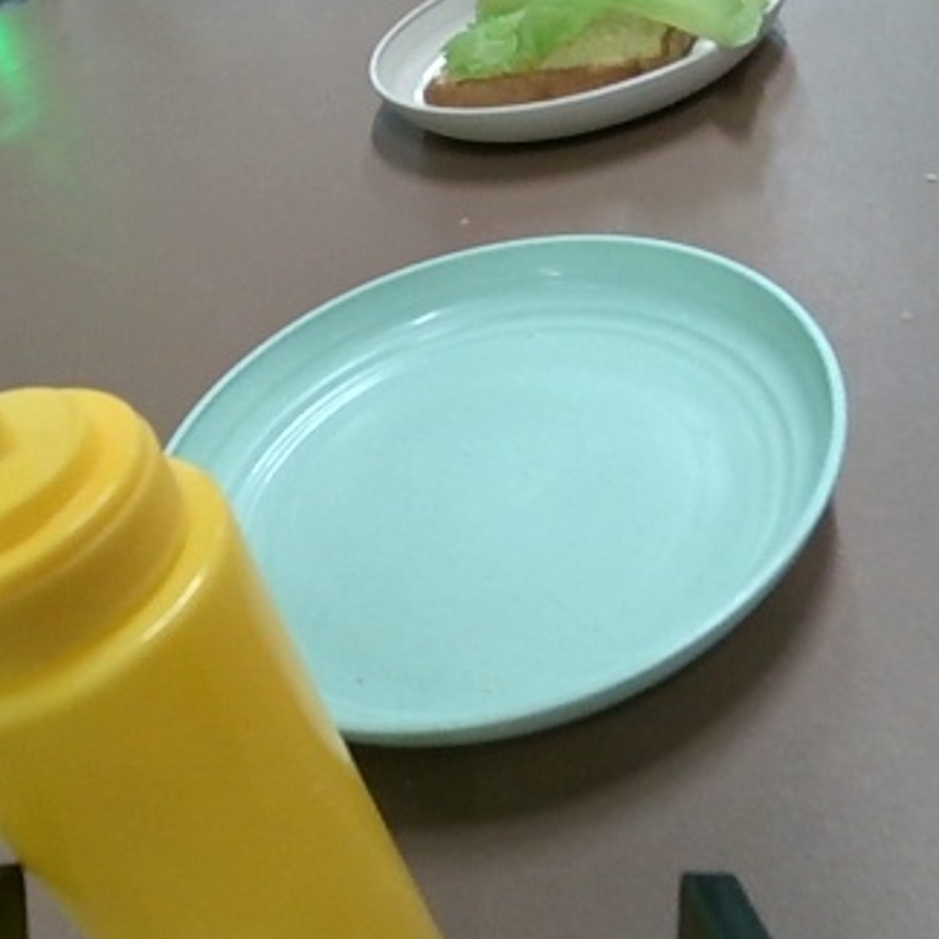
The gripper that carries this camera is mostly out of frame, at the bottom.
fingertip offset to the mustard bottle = 1.0 in to the left, 2.0 in up, 1.8 in back
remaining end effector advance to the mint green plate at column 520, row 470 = 6.7 in
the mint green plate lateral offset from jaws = 1.4 in to the right
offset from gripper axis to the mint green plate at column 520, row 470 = 1.4 in to the right, 1.8 in up
